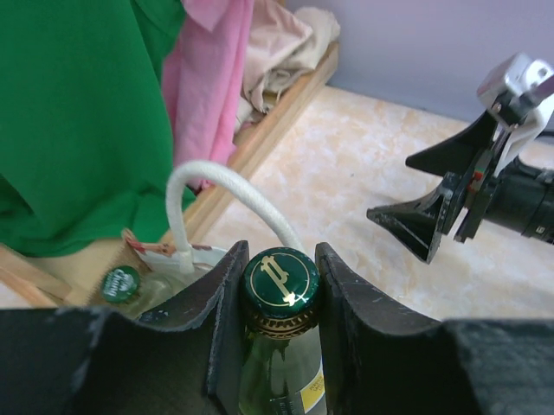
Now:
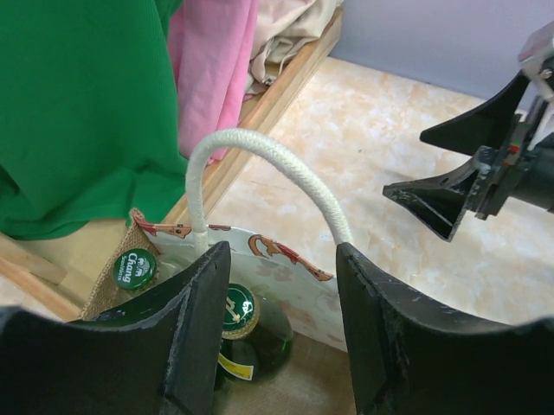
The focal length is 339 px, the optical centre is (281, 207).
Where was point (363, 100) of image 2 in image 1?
[358, 127]
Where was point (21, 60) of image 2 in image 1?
[34, 100]
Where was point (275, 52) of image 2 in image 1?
[274, 82]
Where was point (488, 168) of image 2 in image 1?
[451, 193]
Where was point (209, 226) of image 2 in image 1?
[193, 246]
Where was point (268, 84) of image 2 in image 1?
[266, 112]
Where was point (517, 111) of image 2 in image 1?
[493, 139]
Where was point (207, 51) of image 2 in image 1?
[200, 87]
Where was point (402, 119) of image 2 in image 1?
[395, 145]
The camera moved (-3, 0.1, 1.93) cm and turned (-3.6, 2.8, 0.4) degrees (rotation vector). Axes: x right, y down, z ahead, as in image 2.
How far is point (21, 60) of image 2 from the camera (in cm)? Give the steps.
Match in image 1: (34, 100)
Lens distortion: small
Without the rotation = (34, 100) rotated by (3.6, -2.8, -0.4) degrees = (1, 73)
Parallax in x = 1 − 21 = -20 px
Pixels from centre = 1 − 281 = -280 px
Depth = (focal length × move right − pixels from centre × move ahead) / parallax = (339 × (-3) − (-280) × 1.93) / (-20) = (-1017 − (-540.4)) / (-20) = -476.6 / (-20) = 23.8 cm
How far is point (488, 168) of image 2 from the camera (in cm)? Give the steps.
Match in image 1: (451, 193)
Lens distortion: small
Without the rotation = (451, 193) rotated by (3.6, -2.8, -0.4) degrees = (431, 171)
Parallax in x = 431 − 488 = -57 px
Pixels from centre = 431 − 281 = 150 px
Depth = (focal length × move right − pixels from centre × move ahead) / parallax = (339 × (-3) − 150 × 1.93) / (-57) = (-1017 − 289.5) / (-57) = -1306.5 / (-57) = 22.9 cm
